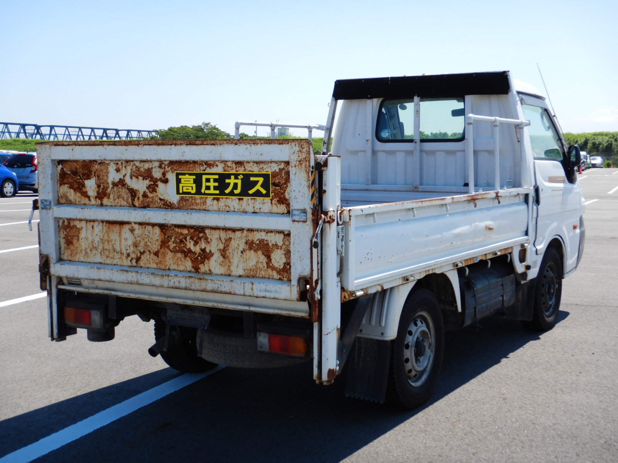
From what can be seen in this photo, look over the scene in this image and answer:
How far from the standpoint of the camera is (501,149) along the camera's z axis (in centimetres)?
607

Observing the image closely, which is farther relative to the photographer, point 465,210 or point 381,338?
point 465,210

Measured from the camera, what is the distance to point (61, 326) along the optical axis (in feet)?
14.2

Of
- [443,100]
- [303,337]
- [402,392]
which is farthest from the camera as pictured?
[443,100]

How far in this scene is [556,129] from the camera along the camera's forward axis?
22.0 feet

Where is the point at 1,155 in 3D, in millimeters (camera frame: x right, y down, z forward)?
(-12186, -3022, 24422)

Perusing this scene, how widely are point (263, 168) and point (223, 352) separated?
1.25 metres

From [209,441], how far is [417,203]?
6.67 ft

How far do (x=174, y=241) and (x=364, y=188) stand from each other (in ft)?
10.5

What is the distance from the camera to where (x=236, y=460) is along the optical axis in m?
3.63

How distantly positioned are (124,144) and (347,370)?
90.6 inches

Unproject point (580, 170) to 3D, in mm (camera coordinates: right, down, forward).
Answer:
(3082, -694, 6992)

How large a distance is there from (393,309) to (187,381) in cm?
199

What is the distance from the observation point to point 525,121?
19.1 feet

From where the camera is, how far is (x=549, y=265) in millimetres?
6539

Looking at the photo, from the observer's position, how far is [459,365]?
5398 mm

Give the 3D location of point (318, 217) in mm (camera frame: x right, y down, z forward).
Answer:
(54, -75, 3377)

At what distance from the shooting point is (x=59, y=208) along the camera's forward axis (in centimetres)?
414

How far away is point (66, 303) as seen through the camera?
430cm

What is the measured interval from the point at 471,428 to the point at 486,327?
112 inches

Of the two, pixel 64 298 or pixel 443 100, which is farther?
pixel 443 100

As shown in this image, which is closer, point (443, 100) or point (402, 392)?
point (402, 392)

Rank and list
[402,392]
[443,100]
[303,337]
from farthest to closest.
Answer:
1. [443,100]
2. [402,392]
3. [303,337]
